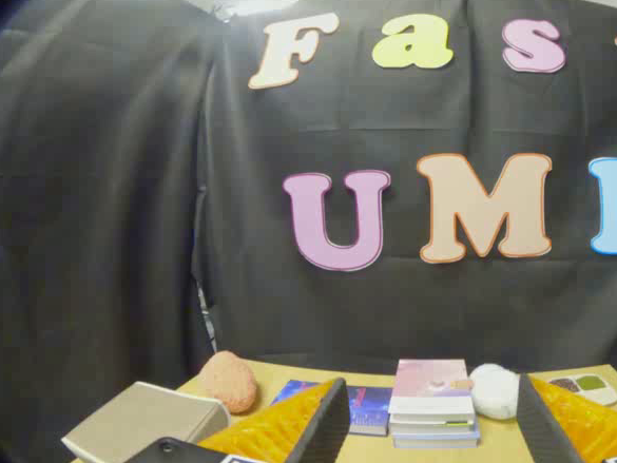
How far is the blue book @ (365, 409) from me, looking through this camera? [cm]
63.6

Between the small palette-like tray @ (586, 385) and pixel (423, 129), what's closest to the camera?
small palette-like tray @ (586, 385)

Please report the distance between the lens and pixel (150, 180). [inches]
40.3

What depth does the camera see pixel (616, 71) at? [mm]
635

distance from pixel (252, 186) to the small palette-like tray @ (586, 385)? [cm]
111.2

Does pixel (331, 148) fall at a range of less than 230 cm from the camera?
Yes.

